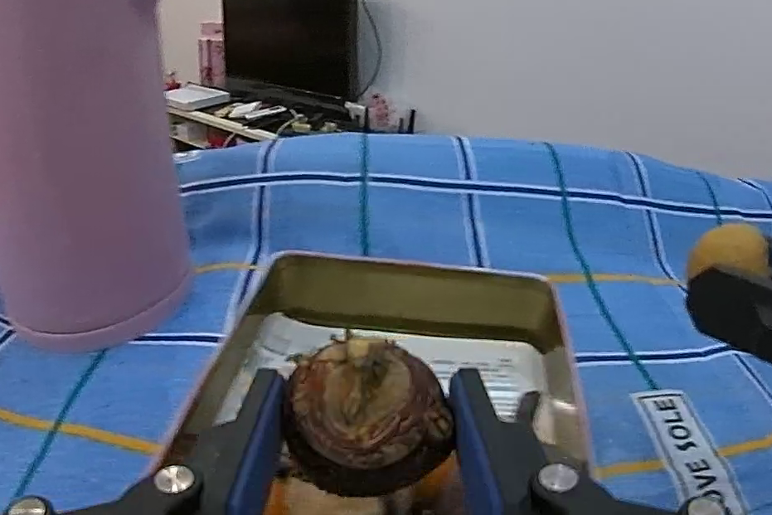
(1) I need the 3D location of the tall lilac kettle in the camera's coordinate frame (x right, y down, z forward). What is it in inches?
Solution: (-5.9, -2.0, 8.3)
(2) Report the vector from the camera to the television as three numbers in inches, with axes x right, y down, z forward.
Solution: (-11.6, -32.1, 70.7)
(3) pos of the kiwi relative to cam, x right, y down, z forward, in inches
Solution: (3.7, 0.0, 4.3)
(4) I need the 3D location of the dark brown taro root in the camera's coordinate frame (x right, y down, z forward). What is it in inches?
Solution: (0.0, 1.4, 4.0)
